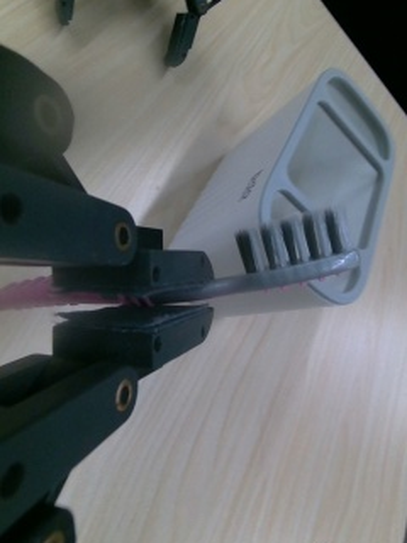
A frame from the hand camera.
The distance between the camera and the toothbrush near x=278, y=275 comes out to 0.089 m.
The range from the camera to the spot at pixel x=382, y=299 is 0.400 m.
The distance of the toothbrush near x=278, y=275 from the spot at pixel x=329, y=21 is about 0.508 m.
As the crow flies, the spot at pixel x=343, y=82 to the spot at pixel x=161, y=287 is 0.222 m.
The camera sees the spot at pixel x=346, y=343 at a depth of 0.355 m.
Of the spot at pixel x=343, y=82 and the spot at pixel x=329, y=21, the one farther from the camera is the spot at pixel x=329, y=21.
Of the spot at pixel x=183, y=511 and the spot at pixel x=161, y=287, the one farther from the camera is the spot at pixel x=183, y=511.
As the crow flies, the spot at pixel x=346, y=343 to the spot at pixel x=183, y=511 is 0.207 m.
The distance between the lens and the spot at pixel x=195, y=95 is 0.309 m.
